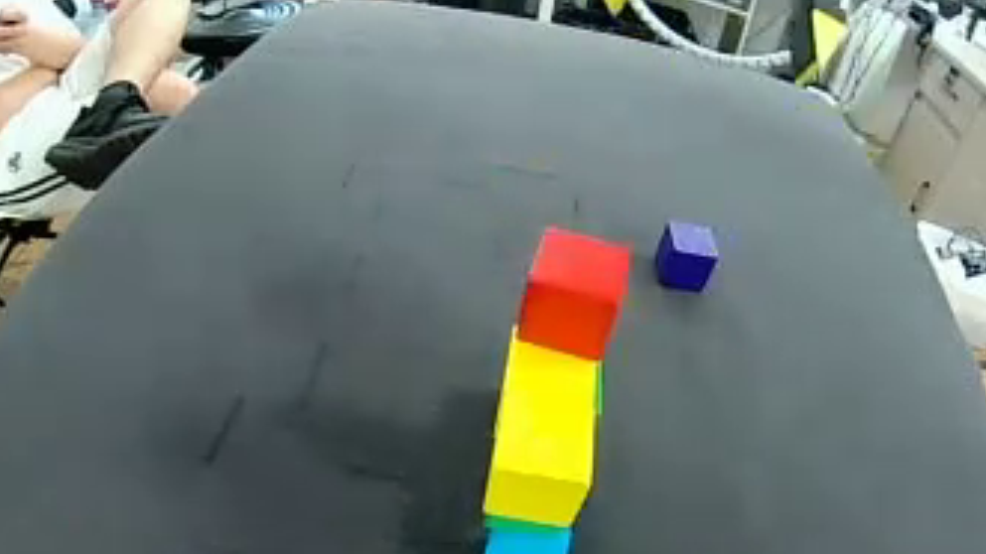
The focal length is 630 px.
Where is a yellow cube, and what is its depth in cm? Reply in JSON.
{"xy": [546, 409], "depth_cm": 20.3}
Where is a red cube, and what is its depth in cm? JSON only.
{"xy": [579, 275], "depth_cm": 20.4}
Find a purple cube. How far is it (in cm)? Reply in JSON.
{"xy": [686, 254], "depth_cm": 36.5}
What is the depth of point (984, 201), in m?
1.468
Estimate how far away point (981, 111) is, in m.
1.279
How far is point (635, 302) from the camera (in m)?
0.373
